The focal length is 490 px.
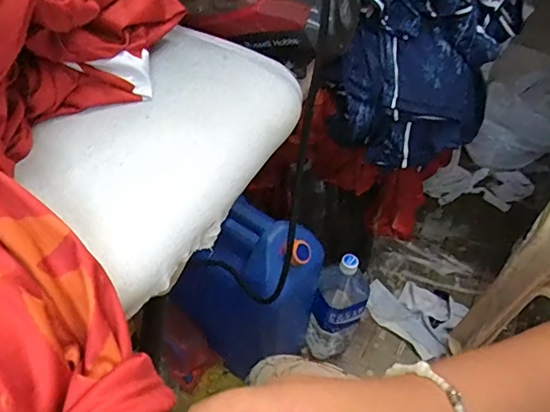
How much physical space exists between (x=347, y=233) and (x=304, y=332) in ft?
0.79

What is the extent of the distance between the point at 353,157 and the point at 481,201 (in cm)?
70.2

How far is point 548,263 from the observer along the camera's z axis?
75.4 cm

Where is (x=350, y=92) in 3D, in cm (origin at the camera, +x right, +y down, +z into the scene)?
(11.8, -17.9, 77.0)

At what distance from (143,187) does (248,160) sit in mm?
99

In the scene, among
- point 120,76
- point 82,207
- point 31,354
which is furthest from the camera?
point 120,76

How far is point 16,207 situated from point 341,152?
0.66m

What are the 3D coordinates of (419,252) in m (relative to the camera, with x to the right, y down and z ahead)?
(0.382, 0.123, 1.288)

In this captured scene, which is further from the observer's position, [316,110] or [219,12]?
[316,110]

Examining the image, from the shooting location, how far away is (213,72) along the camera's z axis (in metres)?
0.46

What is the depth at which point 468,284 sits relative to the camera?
1.22 meters

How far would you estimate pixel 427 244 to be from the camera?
1.31 meters

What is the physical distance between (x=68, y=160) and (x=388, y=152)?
53.8 cm

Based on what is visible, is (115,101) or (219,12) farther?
(219,12)

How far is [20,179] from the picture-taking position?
36.7 cm

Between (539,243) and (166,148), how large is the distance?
643 mm

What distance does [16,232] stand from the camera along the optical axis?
0.944 feet

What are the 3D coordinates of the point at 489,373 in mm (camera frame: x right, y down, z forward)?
(113, 88, 257)

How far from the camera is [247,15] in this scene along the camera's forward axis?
21.22 inches

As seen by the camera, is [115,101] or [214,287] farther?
[214,287]

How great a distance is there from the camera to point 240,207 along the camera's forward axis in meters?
0.82

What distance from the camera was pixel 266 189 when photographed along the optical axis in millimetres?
1067

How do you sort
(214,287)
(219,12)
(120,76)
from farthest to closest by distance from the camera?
(214,287), (219,12), (120,76)
